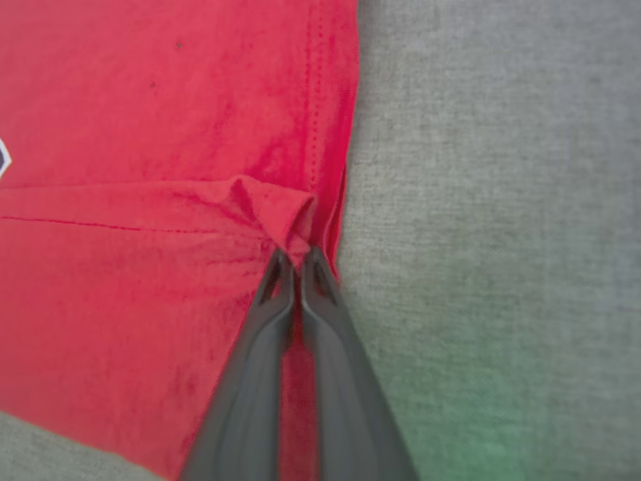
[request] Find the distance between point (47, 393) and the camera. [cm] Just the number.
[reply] 10.4
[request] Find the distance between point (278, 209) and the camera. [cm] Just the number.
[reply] 9.4
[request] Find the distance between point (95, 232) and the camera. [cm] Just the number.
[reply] 10.8
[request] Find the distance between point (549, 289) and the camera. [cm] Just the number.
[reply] 8.9
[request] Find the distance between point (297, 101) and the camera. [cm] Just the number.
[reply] 10.8
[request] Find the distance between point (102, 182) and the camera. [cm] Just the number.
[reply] 11.3
